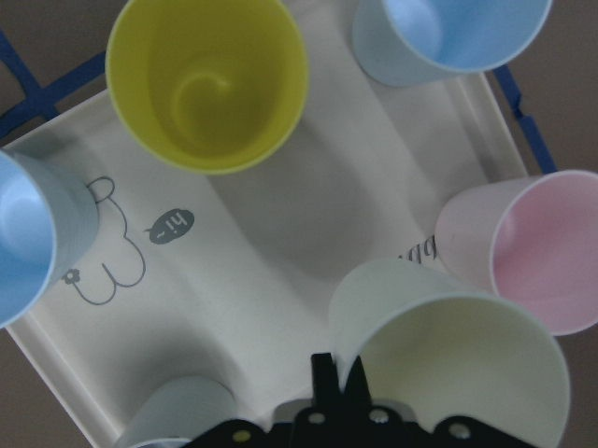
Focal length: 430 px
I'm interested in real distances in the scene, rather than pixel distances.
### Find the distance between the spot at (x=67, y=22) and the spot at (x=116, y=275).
Approximately 0.141 meters.

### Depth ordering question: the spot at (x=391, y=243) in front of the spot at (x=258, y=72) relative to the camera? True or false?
False.

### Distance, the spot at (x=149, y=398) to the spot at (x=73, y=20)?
It's about 0.216 meters.

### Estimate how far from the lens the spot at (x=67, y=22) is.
0.233 meters.

